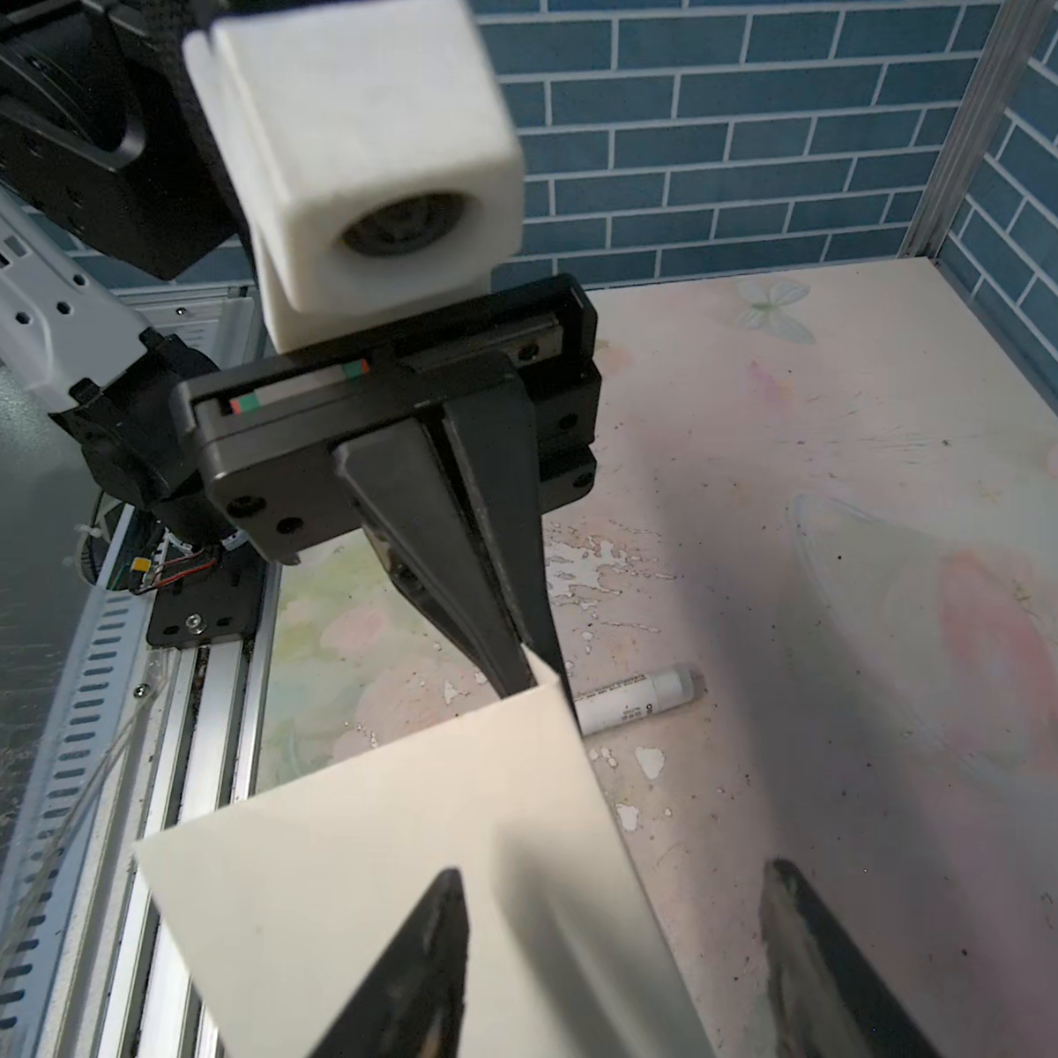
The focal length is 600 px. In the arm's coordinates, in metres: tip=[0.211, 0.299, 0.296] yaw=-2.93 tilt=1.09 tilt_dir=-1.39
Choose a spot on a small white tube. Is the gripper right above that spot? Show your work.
Small white tube: at (665, 689)
Spot straight below the gripper: (596, 908)
Gap right in the picture: about 0.056 m
Gap up in the picture: about 0.146 m
Picture right, in the arm's axes = (cos(yaw), sin(yaw)) = (cos(-2.93), sin(-2.93)) = (-0.978, -0.210)
Picture up, in the arm's axes = (-sin(yaw), cos(yaw)) = (0.210, -0.978)
Move = gap right * picture right + gap up * picture up = 0.056 * (-0.978, -0.210) + 0.146 * (0.210, -0.978) = (-0.024, -0.155) m
New position = tip + move = (0.211, 0.299) + (-0.024, -0.155) = (0.187, 0.144) m
Length of the move = sqrt((-0.024)^2 + (-0.155)^2) = 0.157 m
Lined up (within 0.02 m)? 0.157 >= 0.02, so no
